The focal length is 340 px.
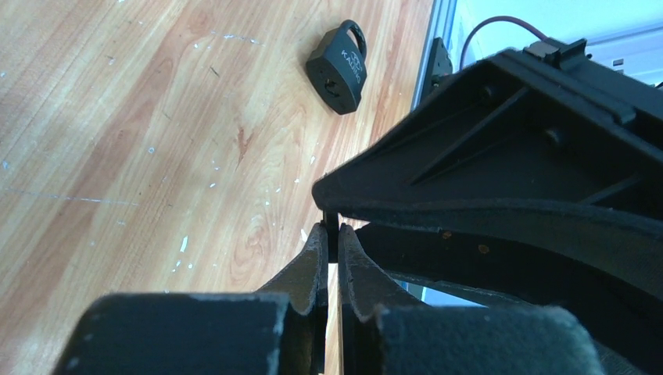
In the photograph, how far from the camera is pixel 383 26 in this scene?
387 millimetres

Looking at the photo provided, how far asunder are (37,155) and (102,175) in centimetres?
2.5

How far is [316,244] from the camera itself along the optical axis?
0.115m

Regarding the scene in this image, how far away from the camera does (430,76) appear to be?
48.1 cm

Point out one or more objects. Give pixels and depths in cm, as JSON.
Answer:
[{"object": "key", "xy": [331, 225], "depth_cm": 13.3}]

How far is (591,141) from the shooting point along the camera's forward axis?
0.089 meters

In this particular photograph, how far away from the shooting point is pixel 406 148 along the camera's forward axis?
126 mm

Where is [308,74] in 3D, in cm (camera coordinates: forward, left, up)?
(27.5, 2.4, 9.5)

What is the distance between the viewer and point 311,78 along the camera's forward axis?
0.909 feet

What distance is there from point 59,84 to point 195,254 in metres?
0.104

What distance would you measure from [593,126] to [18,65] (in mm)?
204

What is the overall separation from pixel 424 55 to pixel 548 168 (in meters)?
0.435

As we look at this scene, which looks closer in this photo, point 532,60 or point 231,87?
point 532,60

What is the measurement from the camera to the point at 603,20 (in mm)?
619

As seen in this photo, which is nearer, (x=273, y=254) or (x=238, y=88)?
(x=238, y=88)

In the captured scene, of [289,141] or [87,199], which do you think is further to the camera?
[289,141]

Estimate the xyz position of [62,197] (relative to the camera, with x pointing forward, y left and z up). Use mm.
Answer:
(146, 120, -3)

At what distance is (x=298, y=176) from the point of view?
266mm
